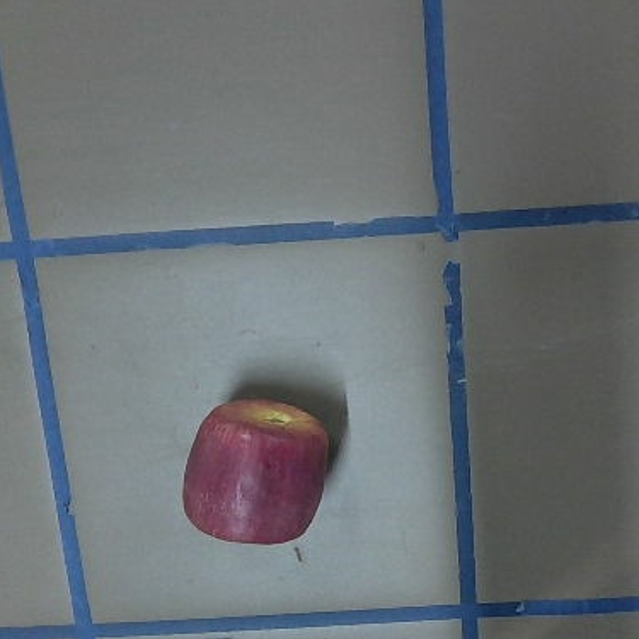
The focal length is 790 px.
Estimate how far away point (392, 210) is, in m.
0.435
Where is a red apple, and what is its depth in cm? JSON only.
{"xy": [256, 467], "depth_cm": 39.8}
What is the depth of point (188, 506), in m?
0.412
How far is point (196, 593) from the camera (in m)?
0.488
